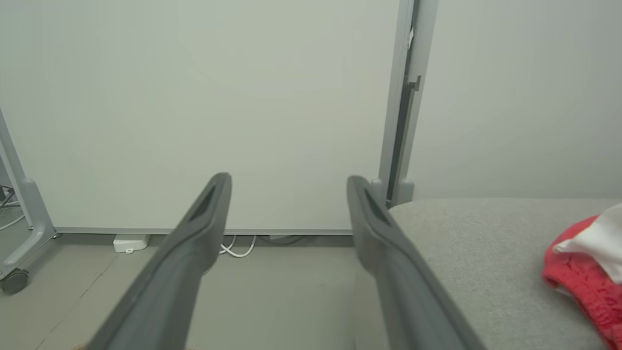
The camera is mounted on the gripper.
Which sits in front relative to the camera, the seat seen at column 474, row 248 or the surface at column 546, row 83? seat seen at column 474, row 248
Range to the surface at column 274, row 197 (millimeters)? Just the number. 794
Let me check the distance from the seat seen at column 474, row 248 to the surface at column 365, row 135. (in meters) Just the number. 0.415
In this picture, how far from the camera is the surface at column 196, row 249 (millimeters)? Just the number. 77
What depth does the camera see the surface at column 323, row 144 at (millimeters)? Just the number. 733
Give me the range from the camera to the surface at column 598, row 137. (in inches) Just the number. 29.2
